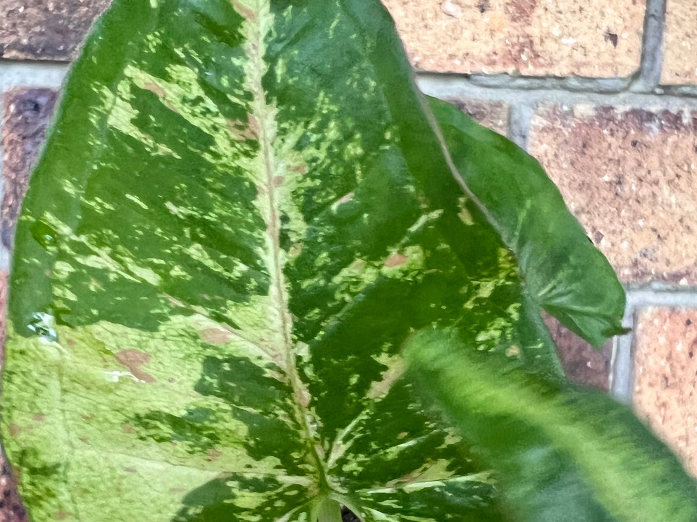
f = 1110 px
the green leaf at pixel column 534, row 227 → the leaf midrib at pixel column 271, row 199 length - 17.7 cm
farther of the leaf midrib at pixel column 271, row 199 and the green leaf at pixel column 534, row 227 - the green leaf
